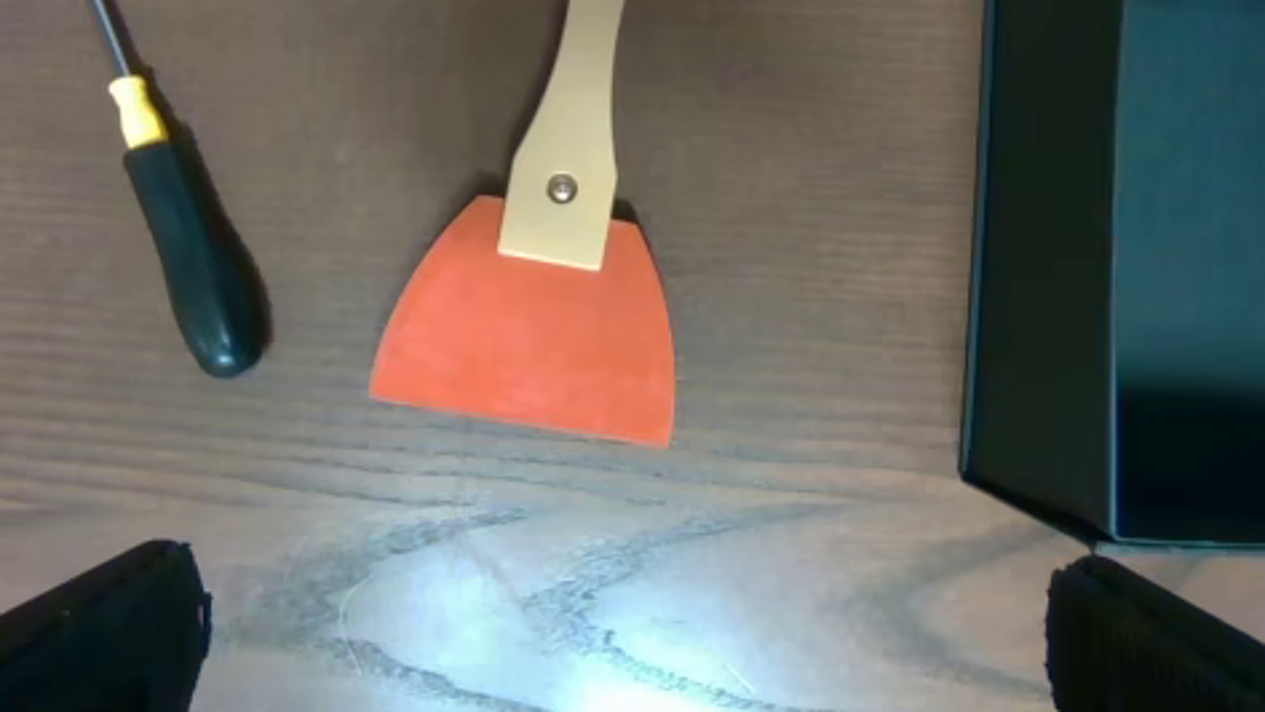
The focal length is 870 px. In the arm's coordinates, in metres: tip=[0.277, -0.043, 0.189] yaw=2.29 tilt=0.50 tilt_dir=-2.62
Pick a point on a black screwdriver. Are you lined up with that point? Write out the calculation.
Black screwdriver: pixel (217, 303)
Going straight down, the gripper lands at: (568, 412)
Gap right in the picture ≈ -0.108 m
Gap up in the picture ≈ 0.033 m
Picture right, in the arm's axes = (cos(yaw), sin(yaw)) = (cos(2.29), sin(2.29)) = (-0.659, 0.752)
Picture up, in the arm's axes = (-sin(yaw), cos(yaw)) = (-0.752, -0.659)
Move = gap right × picture right + gap up × picture up = -0.108 × (-0.659, 0.752) + 0.033 × (-0.752, -0.659) = (0.046, -0.103) m
Goal = tip + move = (0.277, -0.043) + (0.046, -0.103) = (0.323, -0.146) m
Distance to move = √(0.046² + (-0.103)²) = 0.113 m
Lined up (within 0.02 m)? 0.113 ≥ 0.02, so no
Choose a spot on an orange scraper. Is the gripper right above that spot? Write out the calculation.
Orange scraper: pixel (528, 341)
Going straight down, the gripper lands at: (568, 412)
Gap right in the picture ≈ -0.014 m
Gap up in the picture ≈ 0.022 m
Picture right, in the arm's axes = (cos(yaw), sin(yaw)) = (cos(2.29), sin(2.29)) = (-0.659, 0.752)
Picture up, in the arm's axes = (-sin(yaw), cos(yaw)) = (-0.752, -0.659)
Move = gap right × picture right + gap up × picture up = -0.014 × (-0.659, 0.752) + 0.022 × (-0.752, -0.659) = (-0.007, -0.025) m
Goal = tip + move = (0.277, -0.043) + (-0.007, -0.025) = (0.270, -0.068) m
Distance to move = √((-0.007)² + (-0.025)²) = 0.026 m
Lined up (within 0.02 m)? 0.026 ≥ 0.02, so no
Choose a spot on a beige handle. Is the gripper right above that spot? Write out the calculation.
Beige handle: pixel (562, 180)
Going straight down, the gripper lands at: (568, 412)
Gap right in the picture ≈ -0.003 m
Gap up in the picture ≈ 0.074 m
Picture right, in the arm's axes = (cos(yaw), sin(yaw)) = (cos(2.29), sin(2.29)) = (-0.659, 0.752)
Picture up, in the arm's axes = (-sin(yaw), cos(yaw)) = (-0.752, -0.659)
Move = gap right × picture right + gap up × picture up = -0.003 × (-0.659, 0.752) + 0.074 × (-0.752, -0.659) = (-0.054, -0.051) m
Goal = tip + move = (0.277, -0.043) + (-0.054, -0.051) = (0.223, -0.094) m
Distance to move = √((-0.054)² + (-0.051)²) = 0.074 m
Lined up (within 0.02 m)? 0.074 ≥ 0.02, so no
